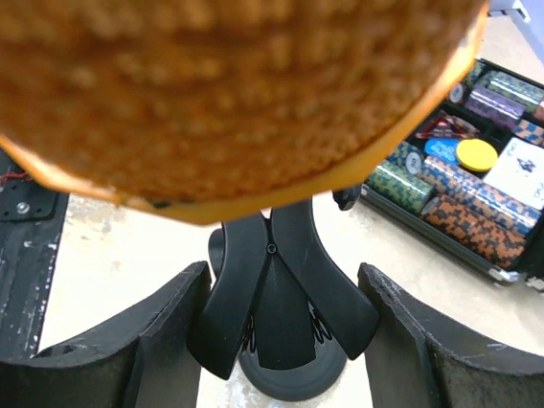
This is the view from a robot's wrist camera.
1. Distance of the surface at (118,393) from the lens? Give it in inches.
Roughly 2.9 in.
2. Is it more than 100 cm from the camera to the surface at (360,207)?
No.
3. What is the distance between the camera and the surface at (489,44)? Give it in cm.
Roughly 66.6 cm.
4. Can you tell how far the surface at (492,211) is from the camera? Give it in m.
Roughly 0.444 m.
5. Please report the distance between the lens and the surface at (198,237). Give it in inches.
Roughly 19.6 in.
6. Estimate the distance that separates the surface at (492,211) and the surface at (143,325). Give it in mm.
Roughly 445 mm.
